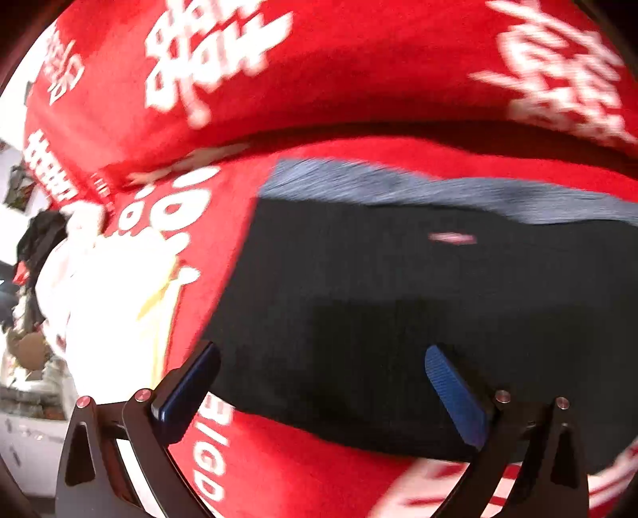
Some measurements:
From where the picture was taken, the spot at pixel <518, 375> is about 10.2cm away.
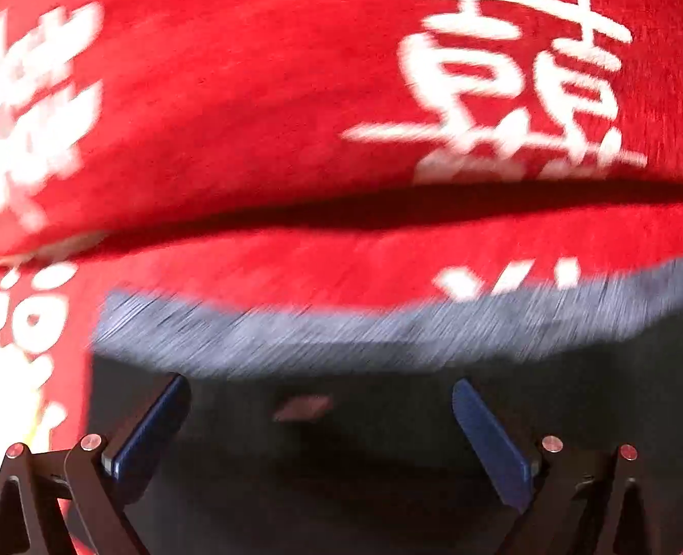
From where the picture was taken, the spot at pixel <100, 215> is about 17.2cm away.
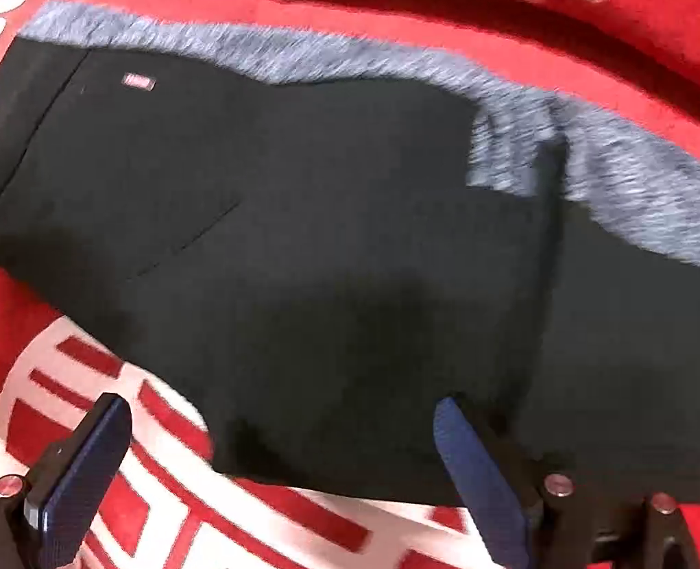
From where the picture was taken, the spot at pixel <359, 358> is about 17.6cm away.
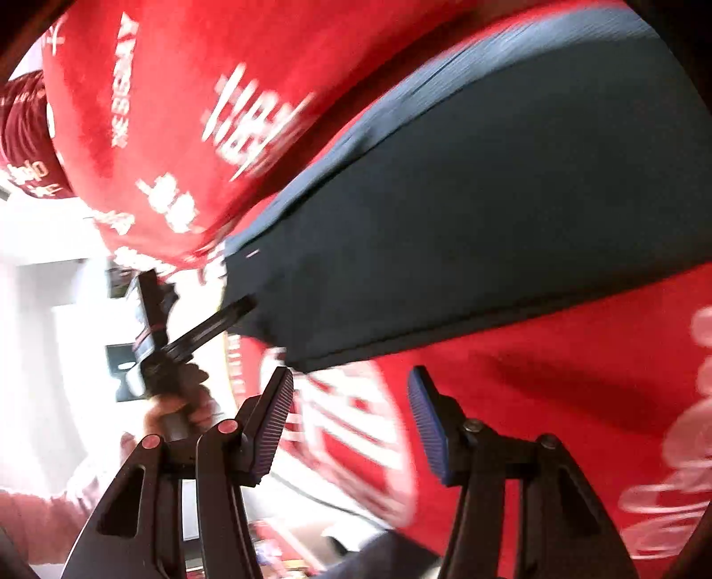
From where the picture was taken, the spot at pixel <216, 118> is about 24.7cm away.
